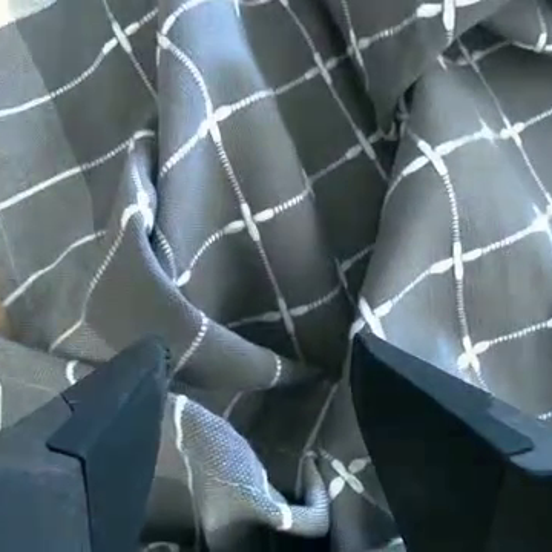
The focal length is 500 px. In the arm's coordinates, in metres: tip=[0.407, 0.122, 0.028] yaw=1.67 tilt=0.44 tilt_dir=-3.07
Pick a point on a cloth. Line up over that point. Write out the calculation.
Cloth: at (267, 177)
Going straight down, the gripper lands at: (265, 353)
Error right in the image ≈ 0.002 m
Error up in the image ≈ 0.052 m
Image right, in the arm's axes = (cos(yaw), sin(yaw)) = (cos(1.67), sin(1.67)) = (-0.099, 0.995)
Image up, in the arm's axes = (-sin(yaw), cos(yaw)) = (-0.995, -0.099)
Move = error right * image right + error up * image up = 0.002 * (-0.099, 0.995) + 0.052 * (-0.995, -0.099) = (-0.052, -0.003) m
Goal = tip + move = (0.407, 0.122) + (-0.052, -0.003) = (0.355, 0.119) m
Length of the move = sqrt((-0.052)^2 + (-0.003)^2) = 0.052 m
Lined up to begin with (within 0.02 m)? 0.052 >= 0.02, so no
